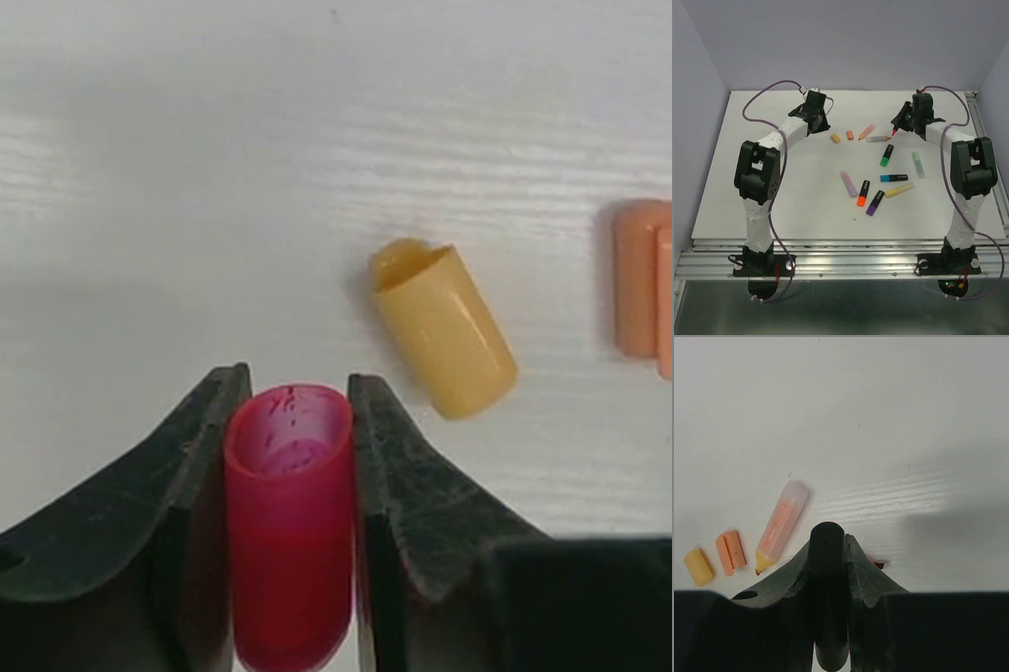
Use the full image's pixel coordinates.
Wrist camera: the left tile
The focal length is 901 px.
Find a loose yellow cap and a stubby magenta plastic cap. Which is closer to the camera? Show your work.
Loose yellow cap: at (443, 329), depth ~ 21.8 cm
Stubby magenta plastic cap: at (290, 563), depth ~ 11.3 cm
Comparison: 11.3 < 21.8
Closer to the camera: stubby magenta plastic cap
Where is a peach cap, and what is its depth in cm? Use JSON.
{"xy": [664, 285], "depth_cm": 22.8}
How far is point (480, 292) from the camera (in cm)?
23.4
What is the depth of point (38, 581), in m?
0.066
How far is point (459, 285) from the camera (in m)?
0.218
